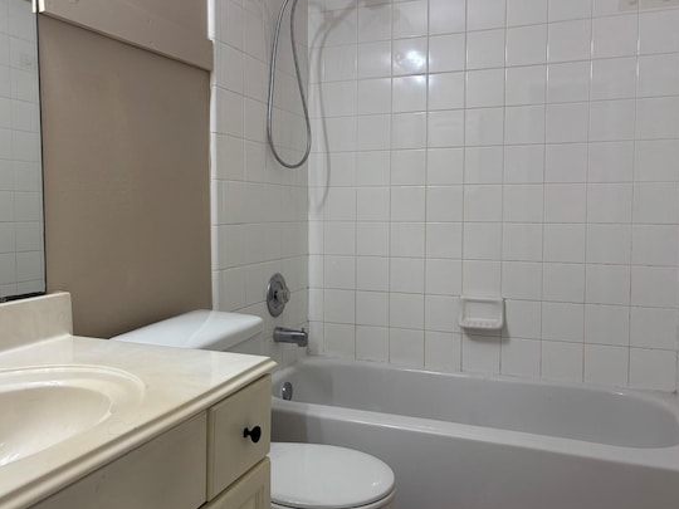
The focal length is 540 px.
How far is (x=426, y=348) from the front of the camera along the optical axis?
2.34 m

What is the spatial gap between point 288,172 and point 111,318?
1.09m

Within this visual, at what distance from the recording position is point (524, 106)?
2.13m

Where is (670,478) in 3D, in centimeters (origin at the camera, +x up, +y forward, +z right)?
(-59, 145, 87)

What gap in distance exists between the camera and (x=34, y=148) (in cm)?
115

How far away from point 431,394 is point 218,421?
5.26 ft

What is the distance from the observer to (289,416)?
176 cm

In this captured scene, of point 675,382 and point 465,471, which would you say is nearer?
point 465,471

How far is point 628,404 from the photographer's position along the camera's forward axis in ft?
6.68

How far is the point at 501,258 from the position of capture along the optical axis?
2211 mm

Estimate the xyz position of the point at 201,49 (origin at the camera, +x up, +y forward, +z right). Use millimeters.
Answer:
(644, 1654, -433)

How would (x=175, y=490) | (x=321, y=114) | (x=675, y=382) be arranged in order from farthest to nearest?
(x=321, y=114) > (x=675, y=382) > (x=175, y=490)

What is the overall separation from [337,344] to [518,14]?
5.19 ft

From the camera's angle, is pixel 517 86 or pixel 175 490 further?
pixel 517 86

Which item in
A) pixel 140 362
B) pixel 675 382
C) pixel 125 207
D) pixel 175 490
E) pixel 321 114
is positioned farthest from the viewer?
pixel 321 114

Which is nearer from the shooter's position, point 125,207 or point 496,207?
point 125,207

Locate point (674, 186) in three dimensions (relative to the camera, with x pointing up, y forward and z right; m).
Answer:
(0.25, 1.99, 1.22)

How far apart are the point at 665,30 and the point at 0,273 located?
2233mm

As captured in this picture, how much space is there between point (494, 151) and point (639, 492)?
50.3 inches

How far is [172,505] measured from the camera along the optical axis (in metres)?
0.74

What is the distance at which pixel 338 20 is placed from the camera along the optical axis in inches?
93.3

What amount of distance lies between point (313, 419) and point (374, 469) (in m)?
0.37

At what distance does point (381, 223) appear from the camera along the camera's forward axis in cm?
237
